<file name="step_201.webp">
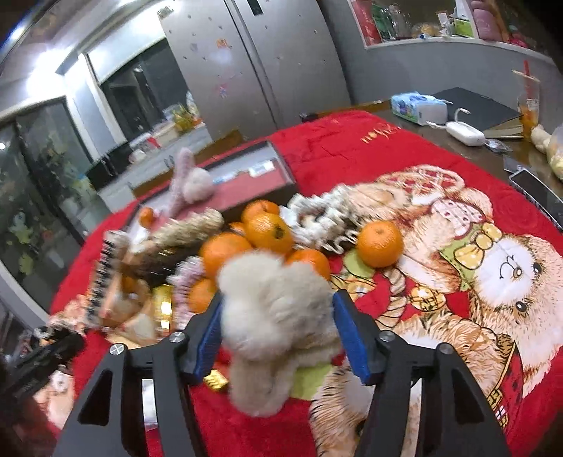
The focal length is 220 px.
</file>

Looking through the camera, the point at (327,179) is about 277 millimeters away.
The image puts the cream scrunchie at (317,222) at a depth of 183 millimeters.
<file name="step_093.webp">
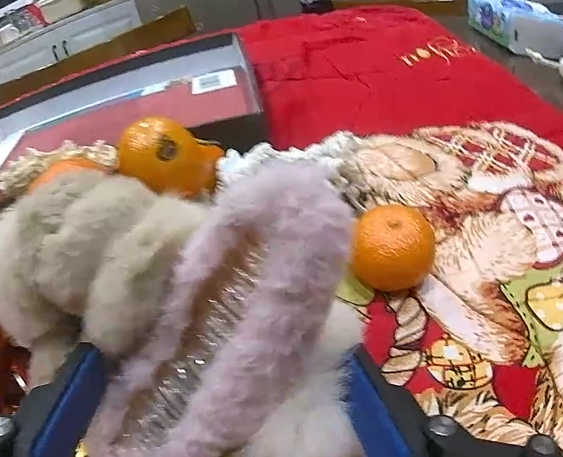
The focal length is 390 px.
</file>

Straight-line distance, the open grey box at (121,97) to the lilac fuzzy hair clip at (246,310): 343 millimeters.
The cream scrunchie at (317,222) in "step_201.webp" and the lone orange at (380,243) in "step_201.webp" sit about 59 millimeters from each other.
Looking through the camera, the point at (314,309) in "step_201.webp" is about 94 millimeters away.
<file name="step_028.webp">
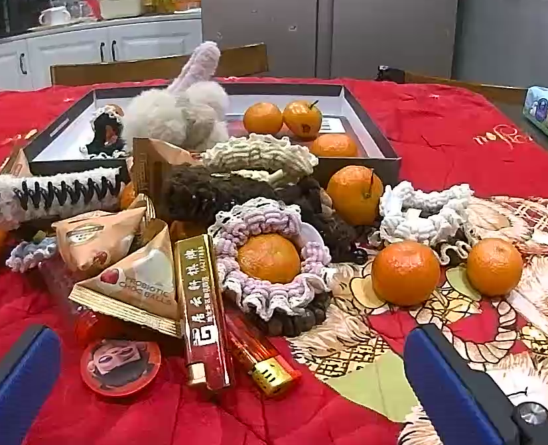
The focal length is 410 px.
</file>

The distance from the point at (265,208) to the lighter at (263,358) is 82 millimeters.
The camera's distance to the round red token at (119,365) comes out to 167 millimeters.
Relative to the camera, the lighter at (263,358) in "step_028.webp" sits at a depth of 173 millimeters.
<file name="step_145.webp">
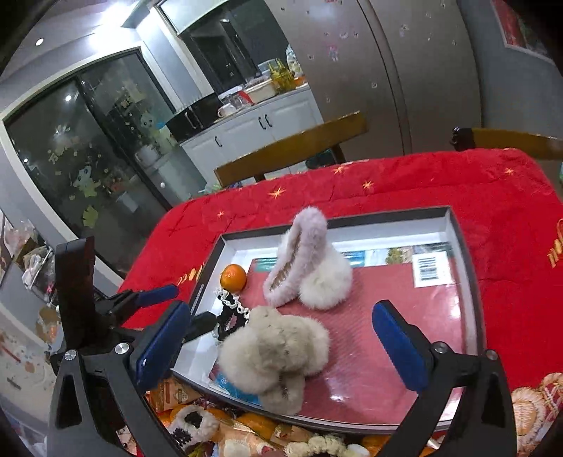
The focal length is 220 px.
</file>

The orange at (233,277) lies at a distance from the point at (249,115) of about 1516 millimeters.
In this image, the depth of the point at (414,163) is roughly 296 millimeters.
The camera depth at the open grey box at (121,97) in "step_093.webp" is 357 millimeters.
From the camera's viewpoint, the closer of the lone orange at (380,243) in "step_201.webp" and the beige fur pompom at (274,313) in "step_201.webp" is the beige fur pompom.
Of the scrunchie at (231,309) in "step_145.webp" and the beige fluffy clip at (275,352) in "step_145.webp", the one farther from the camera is the scrunchie.
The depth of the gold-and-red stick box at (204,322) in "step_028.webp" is 173 millimeters.
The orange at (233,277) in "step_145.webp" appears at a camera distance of 258 millimeters.
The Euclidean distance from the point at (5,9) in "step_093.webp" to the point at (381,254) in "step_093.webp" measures 2283 millimeters.
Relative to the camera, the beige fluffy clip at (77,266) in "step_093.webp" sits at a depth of 98 millimeters.
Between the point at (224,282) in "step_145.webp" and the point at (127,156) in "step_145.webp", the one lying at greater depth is the point at (127,156) in "step_145.webp".
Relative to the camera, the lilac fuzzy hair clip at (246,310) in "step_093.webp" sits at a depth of 93 millimeters.
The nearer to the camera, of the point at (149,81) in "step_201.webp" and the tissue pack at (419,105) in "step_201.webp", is the tissue pack at (419,105) in "step_201.webp".
